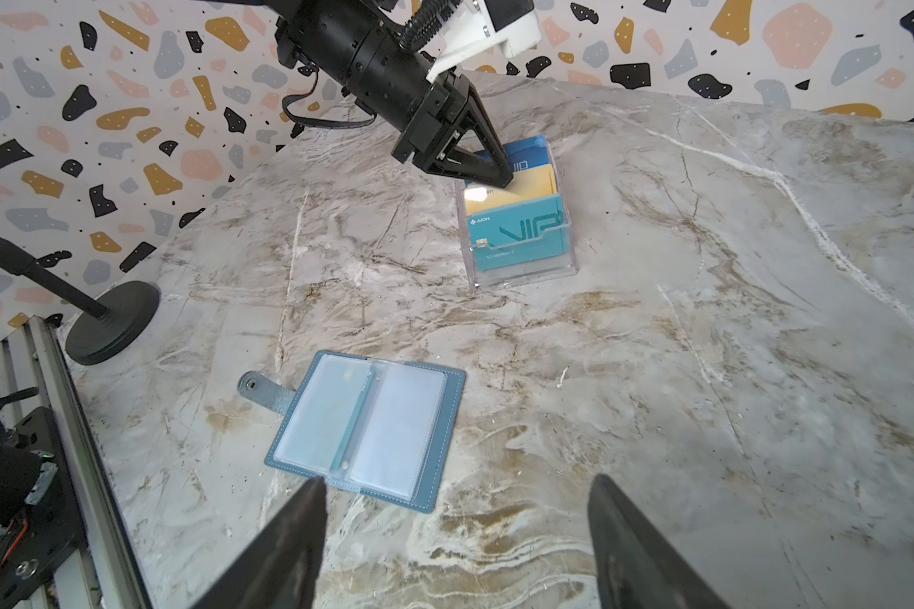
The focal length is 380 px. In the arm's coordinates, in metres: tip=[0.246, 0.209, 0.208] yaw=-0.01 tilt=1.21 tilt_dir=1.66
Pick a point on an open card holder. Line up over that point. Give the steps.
Open card holder: pixel (366, 429)
Going straight down, the gripper lands at: (531, 581)
Error right in the image ≈ -0.119 m
Error up in the image ≈ 0.096 m
Image right, in the arm's axes = (cos(yaw), sin(yaw)) = (cos(-0.01), sin(-0.01)) = (1.000, -0.010)
Image up, in the arm's axes = (-sin(yaw), cos(yaw)) = (0.010, 1.000)
Move = error right * image right + error up * image up = -0.119 * (1.000, -0.010) + 0.096 * (0.010, 1.000) = (-0.118, 0.097) m
New position = tip + move = (0.246, 0.209) + (-0.118, 0.097) = (0.128, 0.306) m
Length of the move = sqrt((-0.118)^2 + 0.097^2) = 0.153 m
Lined up before the move (within 0.02 m)? 0.153 >= 0.02, so no
